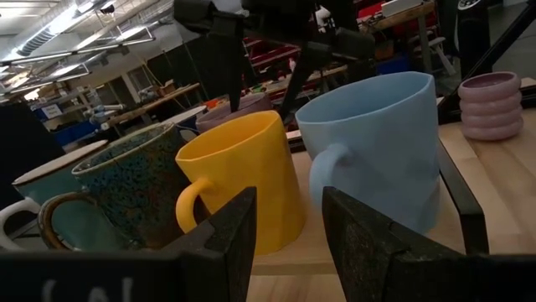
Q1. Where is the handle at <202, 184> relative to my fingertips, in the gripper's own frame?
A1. 5.8 centimetres to the left, 3.1 centimetres down and 7.6 centimetres forward

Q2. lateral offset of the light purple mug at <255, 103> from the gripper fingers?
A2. 2.6 centimetres to the left

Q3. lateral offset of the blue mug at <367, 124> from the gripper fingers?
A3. 4.3 centimetres to the right

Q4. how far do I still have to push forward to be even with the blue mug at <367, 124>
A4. 5.0 centimetres

